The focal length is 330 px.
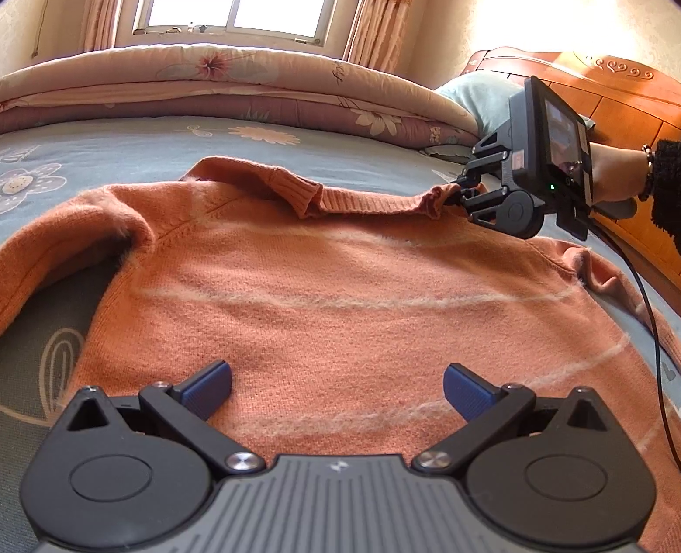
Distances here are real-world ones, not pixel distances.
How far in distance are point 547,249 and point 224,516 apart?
428mm

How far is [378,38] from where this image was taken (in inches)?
72.69

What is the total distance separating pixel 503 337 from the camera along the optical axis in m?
0.220

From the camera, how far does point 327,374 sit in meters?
0.158

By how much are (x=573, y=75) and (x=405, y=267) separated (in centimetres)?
125.7

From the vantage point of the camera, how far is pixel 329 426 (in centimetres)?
13.2

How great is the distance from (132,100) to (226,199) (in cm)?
65.8

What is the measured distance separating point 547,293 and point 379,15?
2368mm

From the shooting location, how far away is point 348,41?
1866 mm

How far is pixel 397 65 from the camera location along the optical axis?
2.034 meters

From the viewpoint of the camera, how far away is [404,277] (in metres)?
0.258

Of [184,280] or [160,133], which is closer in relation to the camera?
[184,280]

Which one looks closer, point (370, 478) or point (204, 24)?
point (370, 478)

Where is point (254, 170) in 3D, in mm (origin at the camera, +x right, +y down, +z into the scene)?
(-79, -97, 280)

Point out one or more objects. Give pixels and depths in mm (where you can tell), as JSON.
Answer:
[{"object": "black cable", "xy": [651, 317]}, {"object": "blue floral bedsheet", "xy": [123, 138], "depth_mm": 448}]

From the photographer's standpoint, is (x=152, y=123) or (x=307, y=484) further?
(x=152, y=123)

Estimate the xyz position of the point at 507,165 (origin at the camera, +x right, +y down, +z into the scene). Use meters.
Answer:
(0.160, -0.108, 0.272)

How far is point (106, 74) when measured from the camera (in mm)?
543
